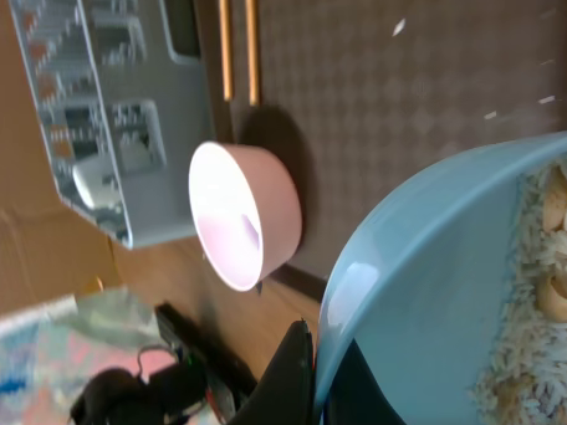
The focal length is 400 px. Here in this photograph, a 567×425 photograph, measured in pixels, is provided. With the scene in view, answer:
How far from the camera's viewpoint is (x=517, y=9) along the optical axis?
0.156 m

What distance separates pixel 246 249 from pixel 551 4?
286mm

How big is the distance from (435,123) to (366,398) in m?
0.170

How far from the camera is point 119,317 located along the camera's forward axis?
104.9 cm

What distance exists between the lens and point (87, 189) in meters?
0.487

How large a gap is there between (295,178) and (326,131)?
0.182 feet

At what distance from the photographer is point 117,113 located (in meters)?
0.358

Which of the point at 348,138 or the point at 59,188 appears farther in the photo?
the point at 59,188

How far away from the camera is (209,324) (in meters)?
0.564

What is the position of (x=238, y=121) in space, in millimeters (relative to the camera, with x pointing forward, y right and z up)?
(363, -40, 82)

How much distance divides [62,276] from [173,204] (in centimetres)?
71.7

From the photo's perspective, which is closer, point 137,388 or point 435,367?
point 435,367

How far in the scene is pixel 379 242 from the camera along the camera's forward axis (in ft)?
0.281

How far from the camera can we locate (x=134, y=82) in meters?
0.358

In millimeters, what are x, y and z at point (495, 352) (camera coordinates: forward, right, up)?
(120, 66, -43)

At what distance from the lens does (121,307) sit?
41.26 inches

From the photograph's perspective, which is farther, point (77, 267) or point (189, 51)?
point (77, 267)

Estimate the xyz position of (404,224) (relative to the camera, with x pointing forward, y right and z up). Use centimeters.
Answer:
(8.1, 2.5, -0.2)

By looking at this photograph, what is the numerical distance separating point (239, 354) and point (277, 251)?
256 mm

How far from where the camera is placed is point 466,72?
0.181 m

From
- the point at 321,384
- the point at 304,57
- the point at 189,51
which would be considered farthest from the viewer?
the point at 189,51

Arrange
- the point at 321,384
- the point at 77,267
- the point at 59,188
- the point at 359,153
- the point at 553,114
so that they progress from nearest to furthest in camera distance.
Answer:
1. the point at 321,384
2. the point at 553,114
3. the point at 359,153
4. the point at 59,188
5. the point at 77,267

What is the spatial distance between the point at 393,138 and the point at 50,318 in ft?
3.247
